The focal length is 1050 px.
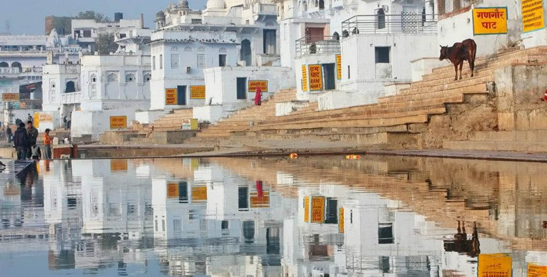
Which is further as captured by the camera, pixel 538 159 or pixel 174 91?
pixel 174 91

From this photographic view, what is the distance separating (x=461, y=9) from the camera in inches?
1375

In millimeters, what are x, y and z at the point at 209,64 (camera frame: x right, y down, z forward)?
(-3792, -4396, 61750)

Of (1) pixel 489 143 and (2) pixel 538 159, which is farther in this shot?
(1) pixel 489 143

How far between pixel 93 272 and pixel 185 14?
67.2 m

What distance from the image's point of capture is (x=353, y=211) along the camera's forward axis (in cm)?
1100

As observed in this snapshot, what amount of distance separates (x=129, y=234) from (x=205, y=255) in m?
1.73

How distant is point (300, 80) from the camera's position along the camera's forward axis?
48312 millimetres

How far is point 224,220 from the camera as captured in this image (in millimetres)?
10555

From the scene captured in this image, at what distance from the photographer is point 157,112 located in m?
61.4

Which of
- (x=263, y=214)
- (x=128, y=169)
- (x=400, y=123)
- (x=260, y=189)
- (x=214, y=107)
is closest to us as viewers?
(x=263, y=214)

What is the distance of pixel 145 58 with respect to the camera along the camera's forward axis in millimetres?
71812

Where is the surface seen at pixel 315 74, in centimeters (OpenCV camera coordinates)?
(190, -289, 4688)

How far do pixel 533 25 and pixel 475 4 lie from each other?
6861 millimetres

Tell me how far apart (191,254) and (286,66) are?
48466 mm

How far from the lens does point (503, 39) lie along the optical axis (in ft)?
108

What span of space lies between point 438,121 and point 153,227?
52.5 feet

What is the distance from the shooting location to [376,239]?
860cm

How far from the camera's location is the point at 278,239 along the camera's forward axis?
8797 millimetres

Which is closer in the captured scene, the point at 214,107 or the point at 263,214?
the point at 263,214

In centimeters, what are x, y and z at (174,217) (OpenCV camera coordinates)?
(-103, 82, 1089)

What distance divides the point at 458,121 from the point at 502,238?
54.9 ft

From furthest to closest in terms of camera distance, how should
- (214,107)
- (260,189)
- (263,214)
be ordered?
(214,107), (260,189), (263,214)
